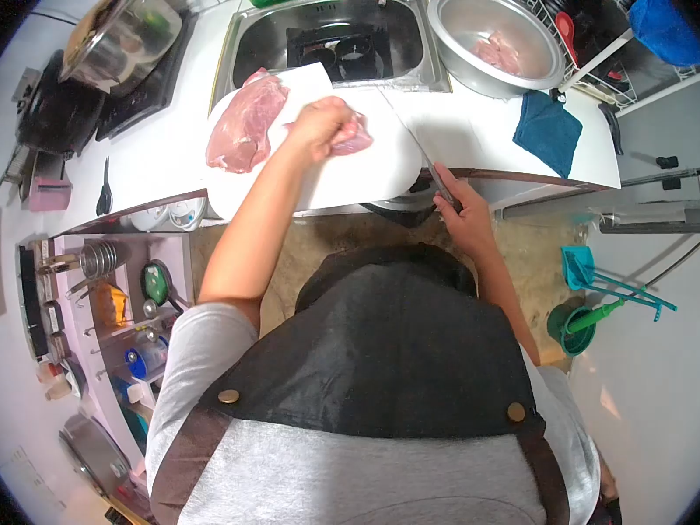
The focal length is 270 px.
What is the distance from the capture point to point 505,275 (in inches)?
12.00

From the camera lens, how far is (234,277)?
0.929ft

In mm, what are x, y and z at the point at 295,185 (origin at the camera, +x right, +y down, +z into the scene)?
(-65, -91, 305)

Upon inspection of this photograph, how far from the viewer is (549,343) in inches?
48.23

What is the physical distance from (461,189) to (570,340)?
1.369m

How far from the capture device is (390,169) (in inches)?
15.53

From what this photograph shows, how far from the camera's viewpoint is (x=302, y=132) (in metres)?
0.280

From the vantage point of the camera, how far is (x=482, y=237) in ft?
1.035

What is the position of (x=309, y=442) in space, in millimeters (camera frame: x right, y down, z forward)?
(-24, 104, 129)

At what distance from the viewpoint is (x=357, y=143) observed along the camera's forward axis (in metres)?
0.344

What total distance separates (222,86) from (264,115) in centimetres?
18.2

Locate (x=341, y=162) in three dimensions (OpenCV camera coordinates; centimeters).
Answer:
(-1.3, -15.7, 40.0)

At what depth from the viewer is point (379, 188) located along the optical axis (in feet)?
1.313

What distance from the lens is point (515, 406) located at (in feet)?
0.468

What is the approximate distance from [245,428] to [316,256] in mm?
1205

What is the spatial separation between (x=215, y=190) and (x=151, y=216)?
0.812 m
